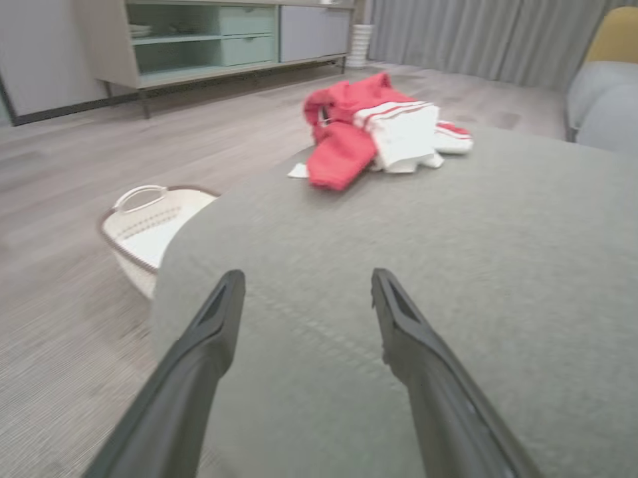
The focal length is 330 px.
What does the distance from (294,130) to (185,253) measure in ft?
4.689

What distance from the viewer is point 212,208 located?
0.288 metres

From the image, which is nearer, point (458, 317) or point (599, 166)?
point (458, 317)

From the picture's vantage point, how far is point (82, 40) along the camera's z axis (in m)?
1.488

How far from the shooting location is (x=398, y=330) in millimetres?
79

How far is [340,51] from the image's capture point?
8.950 ft

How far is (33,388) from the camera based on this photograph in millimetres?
491

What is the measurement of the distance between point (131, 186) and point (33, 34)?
989mm

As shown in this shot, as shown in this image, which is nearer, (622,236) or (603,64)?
(622,236)

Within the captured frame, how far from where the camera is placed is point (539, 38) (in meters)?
2.959

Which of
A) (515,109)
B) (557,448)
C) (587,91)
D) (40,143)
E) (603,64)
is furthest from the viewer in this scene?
(515,109)

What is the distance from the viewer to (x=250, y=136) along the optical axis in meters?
1.486

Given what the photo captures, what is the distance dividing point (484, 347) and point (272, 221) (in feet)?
0.549

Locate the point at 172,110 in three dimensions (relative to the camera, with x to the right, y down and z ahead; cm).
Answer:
(-78.7, -69.2, 173.1)

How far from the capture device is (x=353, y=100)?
1.068ft

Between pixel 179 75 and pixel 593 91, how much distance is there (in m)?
1.982

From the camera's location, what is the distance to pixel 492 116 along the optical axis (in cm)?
205.0

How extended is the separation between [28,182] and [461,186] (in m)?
1.327

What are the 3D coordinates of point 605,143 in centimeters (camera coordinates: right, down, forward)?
(79.4, -26.7, 91.0)

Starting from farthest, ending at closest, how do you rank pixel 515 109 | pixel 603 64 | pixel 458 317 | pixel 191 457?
pixel 515 109 > pixel 603 64 > pixel 458 317 > pixel 191 457

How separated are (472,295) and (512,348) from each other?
36 mm

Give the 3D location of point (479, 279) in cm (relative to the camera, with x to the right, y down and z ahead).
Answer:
(10.0, 2.5, 20.5)

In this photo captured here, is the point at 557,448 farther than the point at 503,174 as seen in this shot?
No
